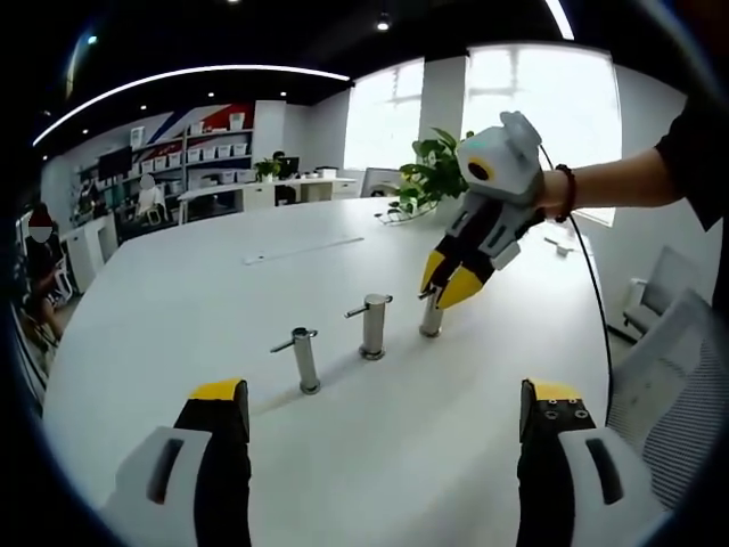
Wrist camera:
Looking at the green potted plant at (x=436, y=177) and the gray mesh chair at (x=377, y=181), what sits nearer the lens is the green potted plant.
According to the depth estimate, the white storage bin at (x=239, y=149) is 3.766 meters from the camera.
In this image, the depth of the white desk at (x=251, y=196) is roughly 2.381 meters.
